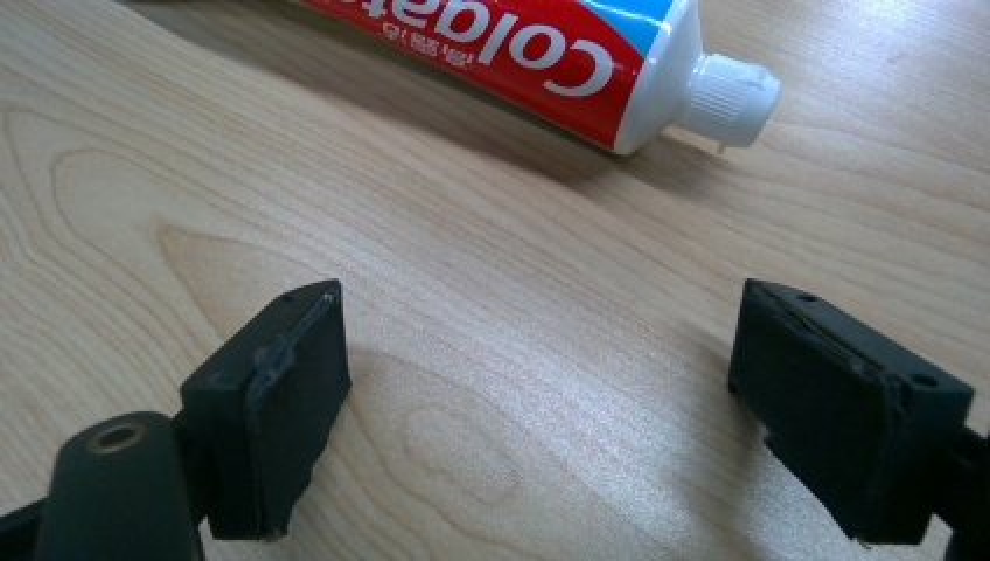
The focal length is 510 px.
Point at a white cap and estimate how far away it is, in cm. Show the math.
Pixel: (734, 92)
Opposite edges: (688, 88), (766, 114)
Apparent span = √((766 - 688)² + (114 - 88)²) = 82 px
True span ≈ 1.7 cm
Distance from the camera = focal length · true span / apparent span = 510 · 1.7 / 82 = 10.6 cm
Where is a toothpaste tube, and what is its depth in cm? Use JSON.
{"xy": [598, 64], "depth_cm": 10.6}
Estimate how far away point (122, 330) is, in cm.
11.1
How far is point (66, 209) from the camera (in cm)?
12.7
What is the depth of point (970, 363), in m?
0.105
